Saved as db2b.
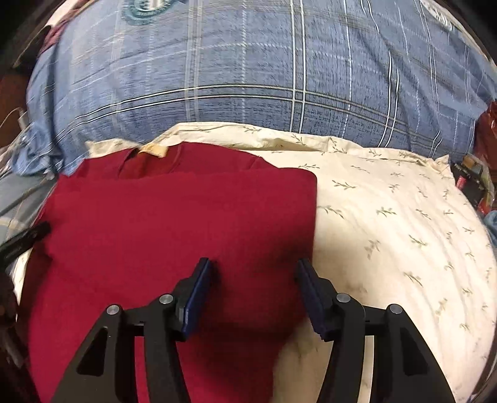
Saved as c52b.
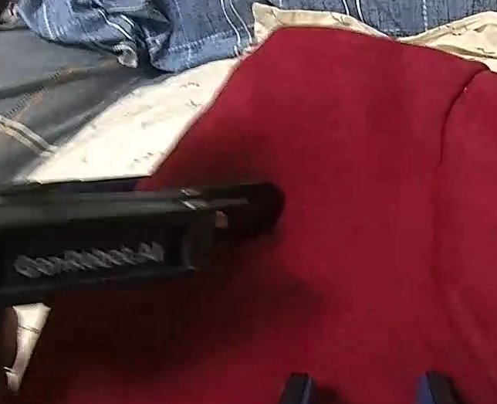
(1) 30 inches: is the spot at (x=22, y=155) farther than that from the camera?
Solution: no
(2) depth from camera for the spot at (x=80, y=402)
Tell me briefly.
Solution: 5.7 inches, roughly.
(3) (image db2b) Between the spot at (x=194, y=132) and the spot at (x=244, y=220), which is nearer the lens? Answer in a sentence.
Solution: The spot at (x=244, y=220) is closest.
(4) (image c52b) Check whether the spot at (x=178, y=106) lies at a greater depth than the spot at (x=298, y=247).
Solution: yes
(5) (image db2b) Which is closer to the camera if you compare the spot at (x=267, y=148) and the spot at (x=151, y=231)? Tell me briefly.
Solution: Closer: the spot at (x=151, y=231)
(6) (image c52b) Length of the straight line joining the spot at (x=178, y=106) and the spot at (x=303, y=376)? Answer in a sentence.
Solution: That's roughly 12.6 inches.
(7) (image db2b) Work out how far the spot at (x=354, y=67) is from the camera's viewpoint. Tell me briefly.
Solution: 7.2 inches or so.
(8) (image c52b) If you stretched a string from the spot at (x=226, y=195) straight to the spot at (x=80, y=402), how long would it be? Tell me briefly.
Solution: Best guess: 3.4 inches.
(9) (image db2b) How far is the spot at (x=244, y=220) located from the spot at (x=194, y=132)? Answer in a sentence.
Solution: It's about 7.1 inches.
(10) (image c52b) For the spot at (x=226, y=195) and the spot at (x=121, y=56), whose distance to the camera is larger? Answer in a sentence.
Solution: The spot at (x=121, y=56) is the more distant one.
